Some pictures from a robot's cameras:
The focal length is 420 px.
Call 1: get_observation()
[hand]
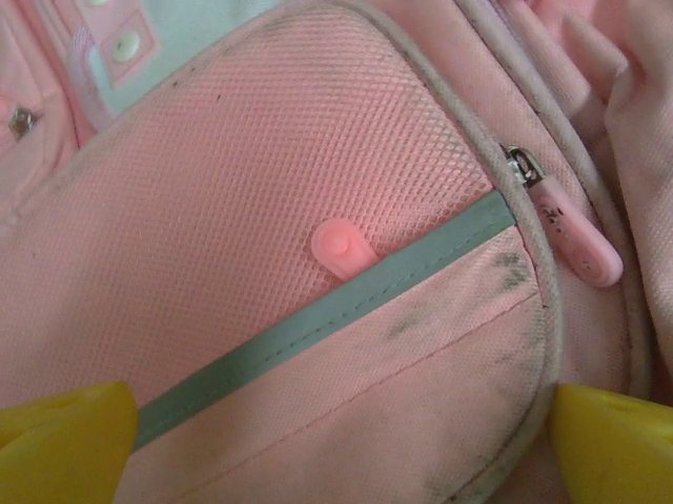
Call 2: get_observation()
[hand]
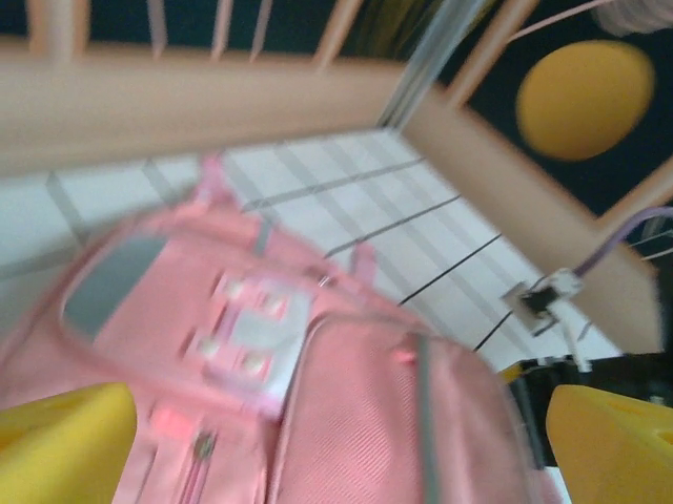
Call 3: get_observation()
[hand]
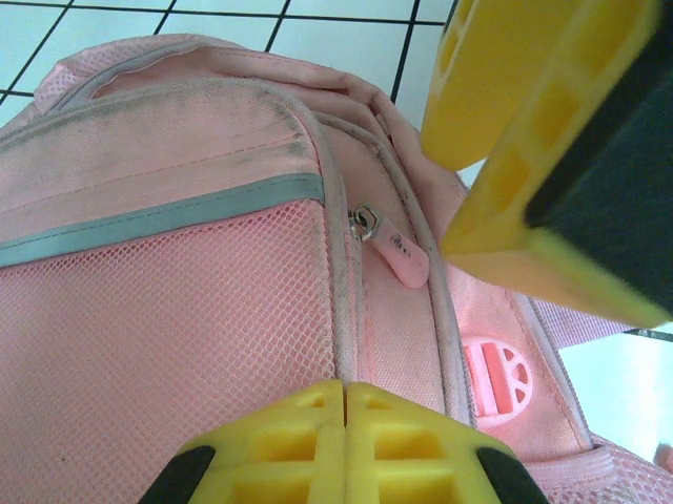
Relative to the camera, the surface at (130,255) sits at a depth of 13.3cm.
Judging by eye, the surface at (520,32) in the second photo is 68.1cm from the camera.
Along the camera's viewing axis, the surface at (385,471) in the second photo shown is 25.1cm out.
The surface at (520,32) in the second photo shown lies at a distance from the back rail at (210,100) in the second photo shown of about 51.8cm.
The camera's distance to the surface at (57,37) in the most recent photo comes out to 34.5cm.
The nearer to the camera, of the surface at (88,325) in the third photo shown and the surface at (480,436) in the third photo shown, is the surface at (480,436) in the third photo shown.
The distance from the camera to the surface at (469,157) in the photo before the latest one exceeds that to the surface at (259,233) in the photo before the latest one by 38.2cm.
